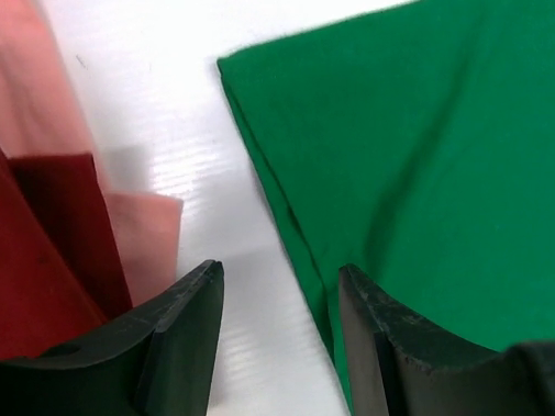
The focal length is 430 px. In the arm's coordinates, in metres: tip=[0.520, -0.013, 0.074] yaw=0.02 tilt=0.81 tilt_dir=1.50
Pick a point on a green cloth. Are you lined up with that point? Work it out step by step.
Green cloth: at (446, 143)
Where the gripper would land if lowered straight down: (275, 245)
Error right in the picture ≈ 0.081 m
Error up in the picture ≈ 0.047 m
Picture right, in the arm's axes = (cos(yaw), sin(yaw)) = (cos(0.02), sin(0.02)) = (1.000, 0.020)
Picture up, in the arm's axes = (-sin(yaw), cos(yaw)) = (-0.020, 1.000)
Move = error right · picture right + error up · picture up = 0.081 · (1.000, 0.020) + 0.047 · (-0.020, 1.000) = (0.080, 0.049) m
Goal = tip + move = (0.520, -0.013) + (0.080, 0.049) = (0.600, 0.036) m
Distance to move = √(0.080² + 0.049²) = 0.094 m
Lined up (within 0.02 m)? 0.094 ≥ 0.02, so no
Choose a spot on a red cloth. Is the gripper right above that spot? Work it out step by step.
Red cloth: at (22, 254)
Where the gripper would land if lowered straight down: (275, 245)
Error right in the picture ≈ -0.077 m
Error up in the picture ≈ 0.010 m (measured parallel to the ground, though from here the point appears below the landing spot)
Picture right, in the arm's axes = (cos(yaw), sin(yaw)) = (cos(0.02), sin(0.02)) = (1.000, 0.020)
Picture up, in the arm's axes = (-sin(yaw), cos(yaw)) = (-0.020, 1.000)
Move = error right · picture right + error up · picture up = -0.077 · (1.000, 0.020) + 0.010 · (-0.020, 1.000) = (-0.077, 0.008) m
Goal = tip + move = (0.520, -0.013) + (-0.077, 0.008) = (0.443, -0.005) m
Distance to move = √((-0.077)² + 0.008²) = 0.077 m
Lined up (within 0.02 m)? 0.077 ≥ 0.02, so no
